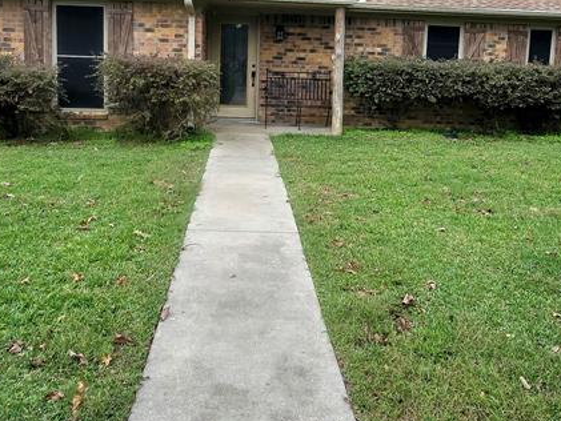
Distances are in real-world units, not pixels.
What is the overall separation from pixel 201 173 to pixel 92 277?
10.1 feet

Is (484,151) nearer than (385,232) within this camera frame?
No

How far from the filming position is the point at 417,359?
9.81ft

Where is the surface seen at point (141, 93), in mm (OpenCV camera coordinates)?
(-2136, -1855, 8116)

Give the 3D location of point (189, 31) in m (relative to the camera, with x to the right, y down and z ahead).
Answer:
(-1.55, -3.12, 8.83)

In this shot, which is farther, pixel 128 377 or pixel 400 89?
pixel 400 89

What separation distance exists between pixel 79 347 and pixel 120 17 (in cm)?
740

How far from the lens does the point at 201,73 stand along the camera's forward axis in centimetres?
814

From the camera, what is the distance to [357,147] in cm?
857

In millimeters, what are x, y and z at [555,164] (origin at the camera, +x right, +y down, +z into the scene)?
(3958, -726, 7728)

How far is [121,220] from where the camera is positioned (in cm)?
489

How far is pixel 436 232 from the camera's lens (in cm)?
483

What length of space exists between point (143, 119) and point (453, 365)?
22.3 feet

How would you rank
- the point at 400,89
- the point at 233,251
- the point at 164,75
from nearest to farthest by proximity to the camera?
the point at 233,251
the point at 164,75
the point at 400,89

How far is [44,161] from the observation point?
6924 mm

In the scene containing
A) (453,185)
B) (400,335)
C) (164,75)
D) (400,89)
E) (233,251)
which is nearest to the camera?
(400,335)

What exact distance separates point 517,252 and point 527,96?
22.4 feet

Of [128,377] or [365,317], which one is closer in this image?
[128,377]

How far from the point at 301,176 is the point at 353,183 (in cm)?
67

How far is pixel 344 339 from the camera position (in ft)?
10.4

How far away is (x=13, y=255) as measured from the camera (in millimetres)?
4079

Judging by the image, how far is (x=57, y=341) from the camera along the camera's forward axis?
9.99 feet

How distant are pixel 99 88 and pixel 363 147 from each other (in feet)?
15.6
